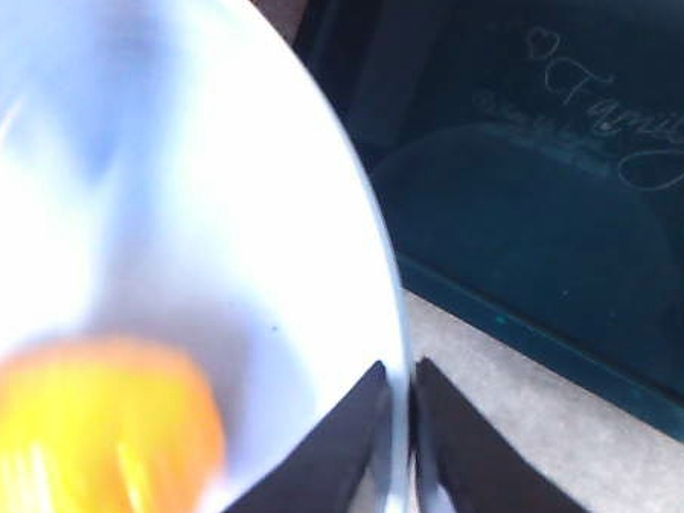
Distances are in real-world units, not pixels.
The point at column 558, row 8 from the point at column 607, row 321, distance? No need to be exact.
Around 11 cm
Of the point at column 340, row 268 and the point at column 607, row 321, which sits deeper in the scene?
The point at column 607, row 321
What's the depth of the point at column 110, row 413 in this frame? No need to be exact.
Around 18 cm
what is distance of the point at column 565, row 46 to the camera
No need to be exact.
Around 22 cm
